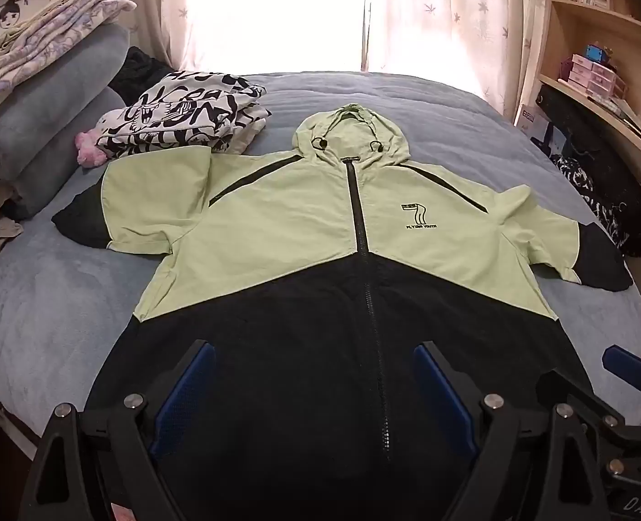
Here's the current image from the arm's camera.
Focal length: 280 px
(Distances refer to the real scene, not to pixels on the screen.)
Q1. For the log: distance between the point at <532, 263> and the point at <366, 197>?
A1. about 34 cm

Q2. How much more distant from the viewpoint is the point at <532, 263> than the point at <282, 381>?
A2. about 13 cm

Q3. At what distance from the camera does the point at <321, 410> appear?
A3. about 25 cm

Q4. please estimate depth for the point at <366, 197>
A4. about 50 cm

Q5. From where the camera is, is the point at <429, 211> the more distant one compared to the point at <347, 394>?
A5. yes

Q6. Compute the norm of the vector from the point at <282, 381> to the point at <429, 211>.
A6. about 38 cm

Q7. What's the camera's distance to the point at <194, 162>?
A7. about 48 cm

